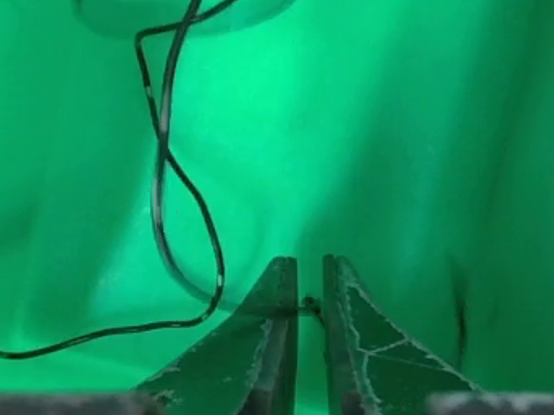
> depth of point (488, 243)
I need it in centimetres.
15.4 centimetres
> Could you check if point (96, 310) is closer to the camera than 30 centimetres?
yep
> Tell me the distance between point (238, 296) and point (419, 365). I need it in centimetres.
3.8 centimetres
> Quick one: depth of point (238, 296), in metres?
0.117 metres
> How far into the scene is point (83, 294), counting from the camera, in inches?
6.3 inches
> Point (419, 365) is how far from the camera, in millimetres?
88 millimetres
